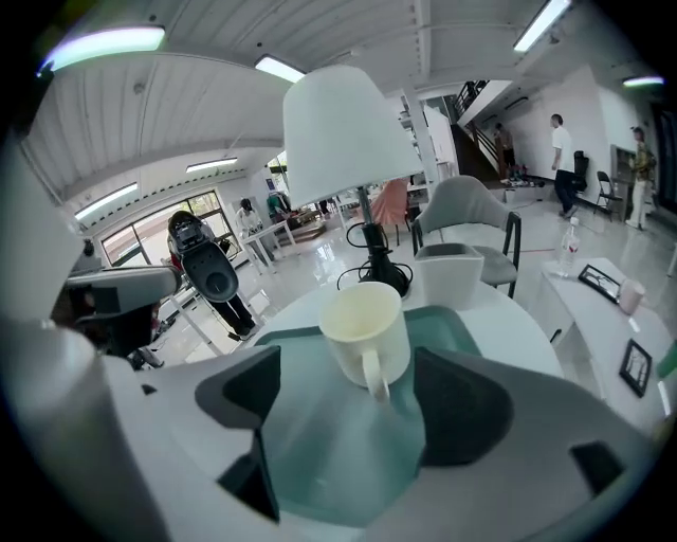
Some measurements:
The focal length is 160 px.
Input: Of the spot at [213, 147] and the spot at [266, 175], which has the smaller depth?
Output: The spot at [213, 147].
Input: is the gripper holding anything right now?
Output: it doesn't seem to be holding anything, though its open jaws are on either side of a mug's handle.
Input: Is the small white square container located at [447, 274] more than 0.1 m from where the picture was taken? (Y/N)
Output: Y.
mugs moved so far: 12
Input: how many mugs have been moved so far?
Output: 12 mugs have been moved so far.
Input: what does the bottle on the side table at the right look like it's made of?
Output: clear plastic
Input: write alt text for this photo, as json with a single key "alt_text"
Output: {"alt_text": "fisheye view from a robot gripper reaching toward a white mug on a teal tray, with a table lamp behind it and people in a bright workshop"}
